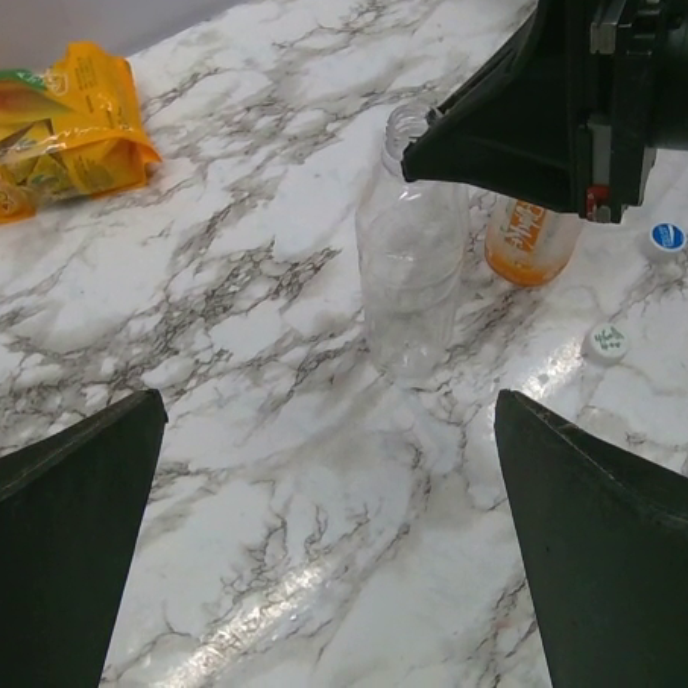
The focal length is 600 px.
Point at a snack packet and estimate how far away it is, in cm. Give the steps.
Position in the image: (29, 140)
Opposite edges: (25, 69), (51, 201)
Apparent size = √((51 - 25)² + (201 - 69)²) = 135 px
True size ≈ 11.3 cm
Depth = focal length × true size / apparent size = 600 × 11.3 / 135 = 50.2 cm
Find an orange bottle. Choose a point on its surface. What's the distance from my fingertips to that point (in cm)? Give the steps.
Where the fingertips would meet: at (326, 406), depth ≈ 14.9 cm
Orange bottle: at (532, 240), depth ≈ 40.6 cm
Ahead = object depth - fingertip depth = 40.6 - 14.9 = 25.7 cm
Right of the fingertips ≈ 13.0 cm
Down from the fingertips ≈ -8.0 cm
Total distance = √(ahead² + right² + down²) = √(25.7² + 13.0² + (-8.0)²) = 29.9 cm
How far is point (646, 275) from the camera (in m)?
0.467
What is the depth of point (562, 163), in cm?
22.8
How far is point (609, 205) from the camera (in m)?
0.221
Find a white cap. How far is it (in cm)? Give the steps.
Position in the image: (606, 345)
Opposite edges: (585, 344), (628, 344)
Apparent size = 628 - 585 = 43 px
True size ≈ 3.0 cm
Depth = focal length × true size / apparent size = 600 × 3.0 / 43 = 41.9 cm
